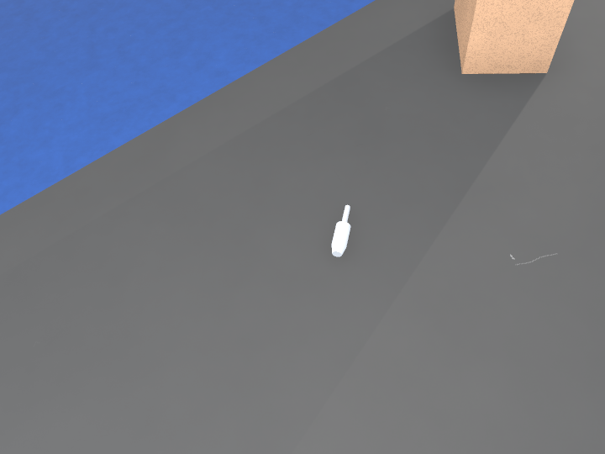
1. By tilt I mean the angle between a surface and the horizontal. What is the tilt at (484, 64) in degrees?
90°
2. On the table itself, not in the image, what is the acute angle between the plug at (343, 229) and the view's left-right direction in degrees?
77°
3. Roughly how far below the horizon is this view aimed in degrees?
54°
